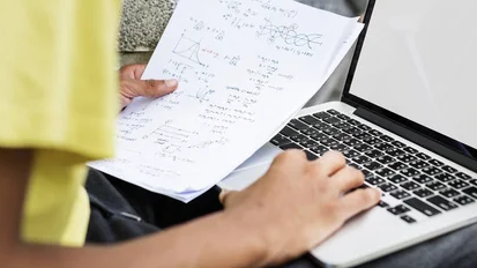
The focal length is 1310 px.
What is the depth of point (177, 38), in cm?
153.7
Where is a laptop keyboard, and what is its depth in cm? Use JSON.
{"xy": [386, 165], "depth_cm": 135.7}
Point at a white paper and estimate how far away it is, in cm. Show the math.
Location: (225, 83)
Edges: (128, 180), (302, 5)
Size in pixels = √((302 − 128)² + (180 − 5)²) = 247 px
True size ≈ 27.3 cm
Distance = focal length × true size / size in pixels = 1310 × 27.3 / 247 = 144.8 cm
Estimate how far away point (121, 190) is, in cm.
138.7
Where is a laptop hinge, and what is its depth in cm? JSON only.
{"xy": [431, 144], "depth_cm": 139.6}
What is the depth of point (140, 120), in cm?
145.8
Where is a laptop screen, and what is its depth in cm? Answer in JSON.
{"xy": [468, 47], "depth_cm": 138.8}
